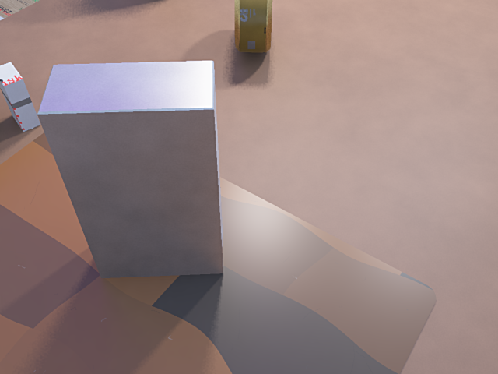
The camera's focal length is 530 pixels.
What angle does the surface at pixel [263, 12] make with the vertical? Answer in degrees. 25 deg.
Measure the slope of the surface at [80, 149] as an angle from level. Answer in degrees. 90 deg.
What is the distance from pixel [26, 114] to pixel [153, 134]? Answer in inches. 9.5 in.
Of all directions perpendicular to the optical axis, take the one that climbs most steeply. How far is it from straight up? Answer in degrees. 49 deg.
